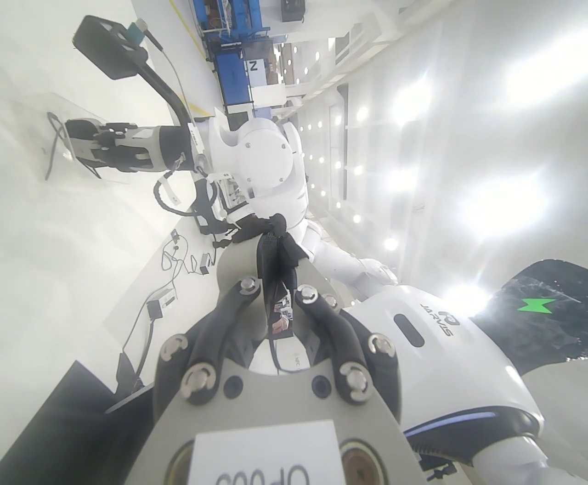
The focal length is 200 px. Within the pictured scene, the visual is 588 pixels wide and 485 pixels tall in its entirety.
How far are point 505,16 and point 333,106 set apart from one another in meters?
3.59

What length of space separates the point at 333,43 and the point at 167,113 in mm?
6459

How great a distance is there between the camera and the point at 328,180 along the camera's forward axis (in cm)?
664.0

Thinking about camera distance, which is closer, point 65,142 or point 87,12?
point 65,142

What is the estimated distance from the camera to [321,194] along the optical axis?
684.3cm

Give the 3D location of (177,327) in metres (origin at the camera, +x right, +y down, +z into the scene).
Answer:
(-0.874, 0.718, 1.694)

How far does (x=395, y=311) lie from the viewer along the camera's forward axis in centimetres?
43.3

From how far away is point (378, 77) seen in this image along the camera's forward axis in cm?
448.7

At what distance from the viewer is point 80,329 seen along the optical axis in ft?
0.84

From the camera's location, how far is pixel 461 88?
10.640 feet

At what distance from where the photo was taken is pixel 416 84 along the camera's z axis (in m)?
3.82

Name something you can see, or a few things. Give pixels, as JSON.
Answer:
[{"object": "clear sheet", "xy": [27, 106]}]

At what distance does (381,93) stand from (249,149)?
5679 mm

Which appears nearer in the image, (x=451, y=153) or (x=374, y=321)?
(x=374, y=321)

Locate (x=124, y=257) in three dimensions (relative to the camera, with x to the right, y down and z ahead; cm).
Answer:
(-27.2, 2.8, 35.2)

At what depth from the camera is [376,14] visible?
13.036 feet

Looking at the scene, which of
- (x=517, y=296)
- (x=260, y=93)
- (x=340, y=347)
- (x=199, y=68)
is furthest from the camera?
(x=260, y=93)

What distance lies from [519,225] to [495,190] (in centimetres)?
59.4
